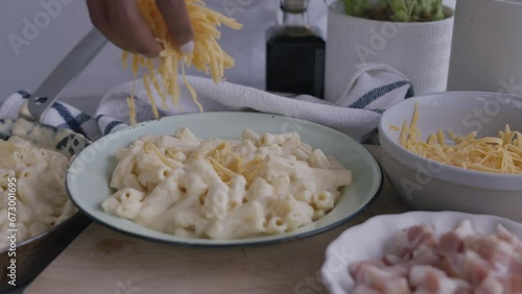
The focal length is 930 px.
> I need to know which of the white towel at (228,95) and the plate of macaroni and cheese at (222,178) is farther from the camera. Answer in a sentence.
It's the white towel.
> Point (279,194) — depth, in m? Answer in a sentence.
It's roughly 0.704 m from the lens.
> Distance between the white towel at (228,95) and the plate of macaroni and cheese at (222,178) please
(Unit: m) Tell me briefly.
approx 0.169 m
> What's the range from the camera to point (19,210), in m? Answer in a sentence.
I'd say 0.734 m.
> Could you estimate how far point (345,33) is from the camera, in m? Tell me briefly.
Depth: 0.920 m.
